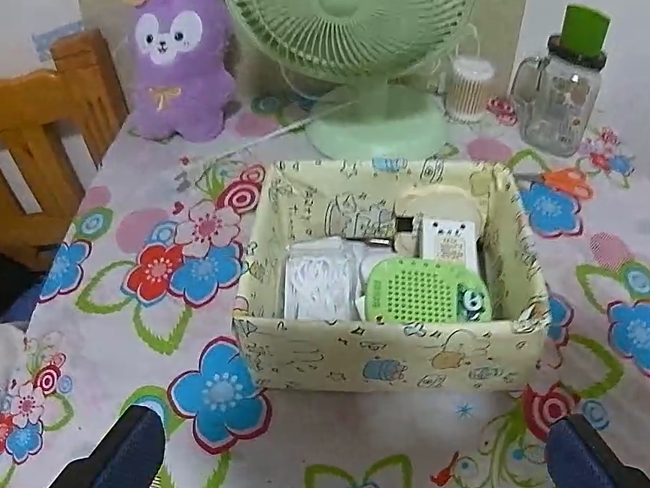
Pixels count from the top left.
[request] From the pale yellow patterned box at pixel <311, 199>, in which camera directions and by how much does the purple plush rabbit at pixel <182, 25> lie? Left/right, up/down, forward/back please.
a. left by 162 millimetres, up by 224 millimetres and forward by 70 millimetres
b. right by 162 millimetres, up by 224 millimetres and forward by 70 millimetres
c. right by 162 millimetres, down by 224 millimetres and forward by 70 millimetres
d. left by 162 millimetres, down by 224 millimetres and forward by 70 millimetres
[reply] a
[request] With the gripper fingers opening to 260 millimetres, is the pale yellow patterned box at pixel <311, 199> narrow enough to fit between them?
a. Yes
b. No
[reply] a
